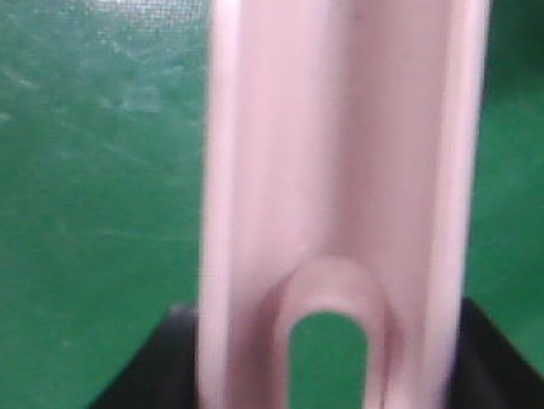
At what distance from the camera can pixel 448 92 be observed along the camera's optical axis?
4.25 inches

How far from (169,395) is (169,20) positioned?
4.57 inches

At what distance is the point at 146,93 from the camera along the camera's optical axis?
203mm

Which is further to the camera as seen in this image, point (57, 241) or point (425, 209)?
point (57, 241)

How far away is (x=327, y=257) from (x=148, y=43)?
0.315ft

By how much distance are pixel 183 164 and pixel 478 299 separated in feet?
0.267

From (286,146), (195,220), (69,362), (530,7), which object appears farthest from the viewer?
(69,362)

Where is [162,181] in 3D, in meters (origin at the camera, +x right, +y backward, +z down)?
(-0.027, -0.215, -0.006)

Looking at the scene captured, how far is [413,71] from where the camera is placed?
4.43 inches

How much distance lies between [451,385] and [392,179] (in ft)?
0.090

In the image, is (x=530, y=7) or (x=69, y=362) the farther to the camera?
(x=69, y=362)

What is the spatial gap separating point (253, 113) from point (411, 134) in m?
0.021

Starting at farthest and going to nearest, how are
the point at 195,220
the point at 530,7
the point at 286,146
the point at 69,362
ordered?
the point at 69,362 → the point at 195,220 → the point at 530,7 → the point at 286,146

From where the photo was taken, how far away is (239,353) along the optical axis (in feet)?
0.361

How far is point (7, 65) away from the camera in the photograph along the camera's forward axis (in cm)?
20.4

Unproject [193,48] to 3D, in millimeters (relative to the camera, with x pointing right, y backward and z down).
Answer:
(-18, -193, -35)

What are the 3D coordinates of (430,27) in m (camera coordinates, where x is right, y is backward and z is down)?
(0.021, -0.111, -0.023)

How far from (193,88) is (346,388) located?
0.090m

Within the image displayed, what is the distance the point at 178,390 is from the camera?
9.4 cm

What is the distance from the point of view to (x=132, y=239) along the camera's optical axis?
226mm

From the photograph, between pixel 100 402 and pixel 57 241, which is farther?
pixel 57 241

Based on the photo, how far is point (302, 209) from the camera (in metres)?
0.116

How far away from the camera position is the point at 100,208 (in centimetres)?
22.3
